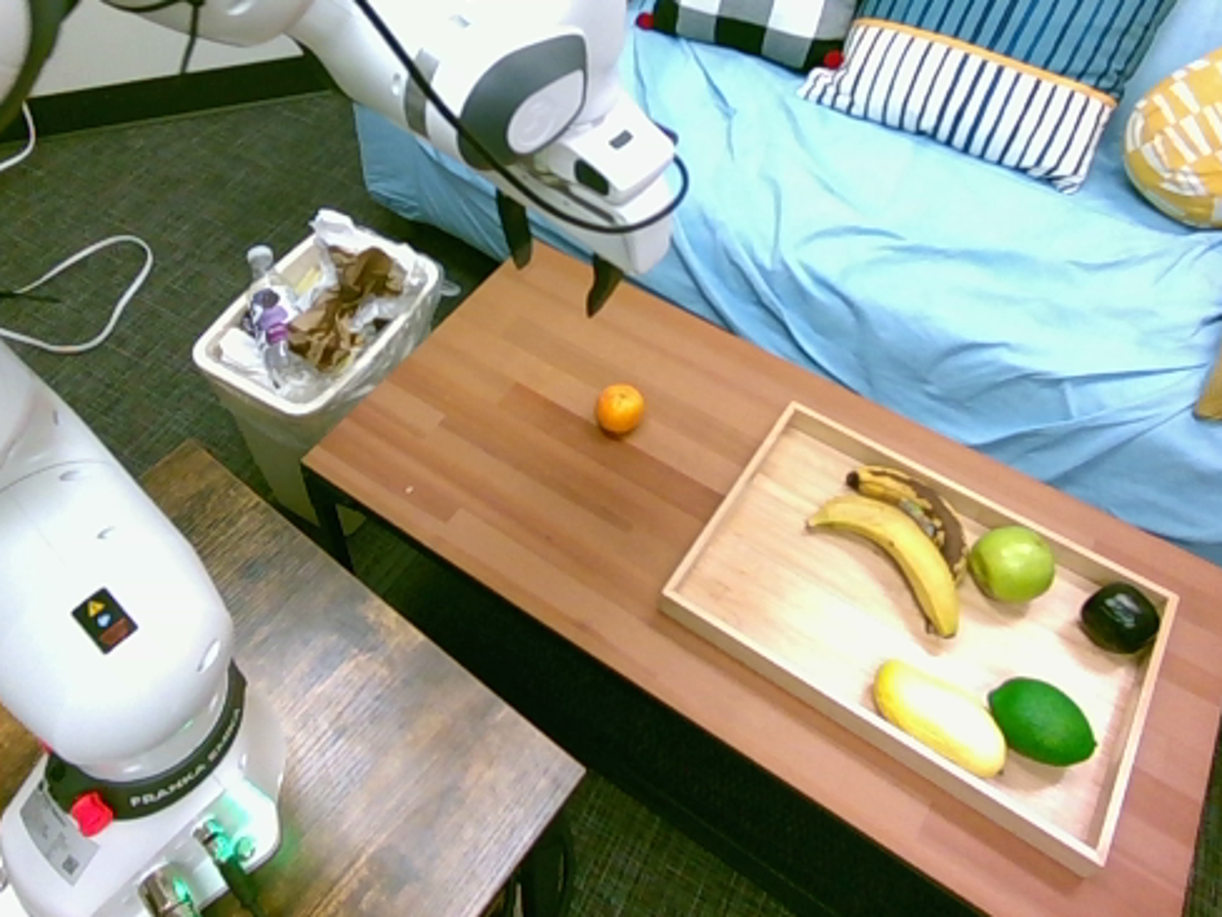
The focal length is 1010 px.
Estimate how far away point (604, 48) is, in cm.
68.3
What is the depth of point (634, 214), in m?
0.743
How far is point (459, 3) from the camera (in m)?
0.653
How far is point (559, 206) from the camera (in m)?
0.814
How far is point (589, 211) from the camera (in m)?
0.790
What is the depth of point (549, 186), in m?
0.808
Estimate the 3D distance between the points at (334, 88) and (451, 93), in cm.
11.6
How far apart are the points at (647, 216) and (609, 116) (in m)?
0.079
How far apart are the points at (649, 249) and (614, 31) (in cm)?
17.3
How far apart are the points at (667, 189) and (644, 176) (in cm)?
3.5
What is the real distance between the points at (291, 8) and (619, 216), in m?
0.383
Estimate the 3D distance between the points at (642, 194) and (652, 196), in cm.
0.9
